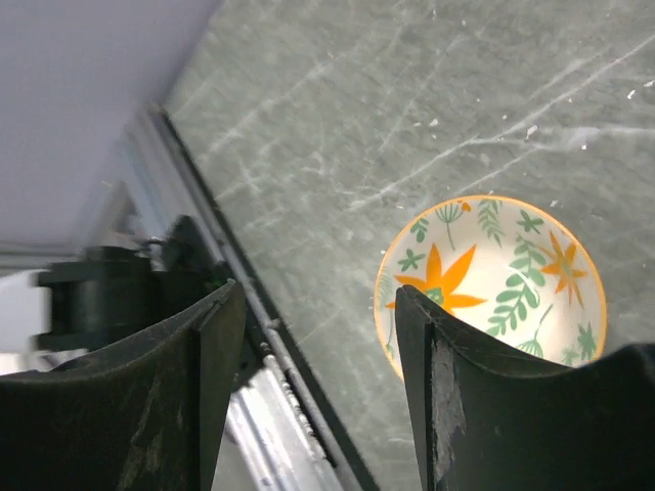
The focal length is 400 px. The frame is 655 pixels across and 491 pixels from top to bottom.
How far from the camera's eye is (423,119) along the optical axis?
11.73 inches

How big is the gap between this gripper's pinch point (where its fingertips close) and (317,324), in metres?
0.203

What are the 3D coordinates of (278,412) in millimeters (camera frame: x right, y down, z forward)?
(-51, 155, 364)

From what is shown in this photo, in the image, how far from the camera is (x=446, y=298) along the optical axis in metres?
0.265

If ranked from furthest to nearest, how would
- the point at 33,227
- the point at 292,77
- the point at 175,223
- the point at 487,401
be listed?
the point at 33,227 > the point at 175,223 > the point at 292,77 > the point at 487,401

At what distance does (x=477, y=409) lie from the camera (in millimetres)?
61

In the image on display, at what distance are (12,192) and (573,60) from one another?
64.2 centimetres

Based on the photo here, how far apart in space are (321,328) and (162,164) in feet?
1.014

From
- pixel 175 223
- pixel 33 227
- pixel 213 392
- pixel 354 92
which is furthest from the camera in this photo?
pixel 33 227

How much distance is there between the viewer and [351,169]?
334mm

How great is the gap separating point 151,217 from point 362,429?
1.193 ft

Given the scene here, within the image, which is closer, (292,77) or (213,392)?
(213,392)

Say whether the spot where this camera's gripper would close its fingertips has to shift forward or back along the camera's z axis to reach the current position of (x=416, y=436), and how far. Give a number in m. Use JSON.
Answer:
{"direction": "back", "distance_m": 0.050}

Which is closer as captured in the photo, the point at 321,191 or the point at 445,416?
the point at 445,416

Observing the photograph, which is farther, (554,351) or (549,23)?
(549,23)

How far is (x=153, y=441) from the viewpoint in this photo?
6.7cm

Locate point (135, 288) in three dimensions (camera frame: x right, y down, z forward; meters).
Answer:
(-0.162, 0.038, 0.325)

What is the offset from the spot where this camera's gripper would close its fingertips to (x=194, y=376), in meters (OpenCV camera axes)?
(-0.027, 0.012, -0.063)

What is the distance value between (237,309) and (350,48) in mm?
288

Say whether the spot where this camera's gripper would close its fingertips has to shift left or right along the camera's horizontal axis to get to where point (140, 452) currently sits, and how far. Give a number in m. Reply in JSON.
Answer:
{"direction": "left", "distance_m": 0.029}

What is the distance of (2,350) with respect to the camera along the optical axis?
28.0cm

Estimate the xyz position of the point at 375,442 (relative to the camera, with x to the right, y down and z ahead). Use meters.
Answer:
(0.030, 0.153, 0.305)

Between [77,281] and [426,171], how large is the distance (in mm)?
275

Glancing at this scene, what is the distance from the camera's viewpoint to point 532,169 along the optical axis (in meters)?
0.251

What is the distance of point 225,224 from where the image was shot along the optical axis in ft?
1.399

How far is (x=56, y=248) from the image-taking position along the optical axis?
2.103 feet

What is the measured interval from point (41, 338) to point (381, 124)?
11.79 inches
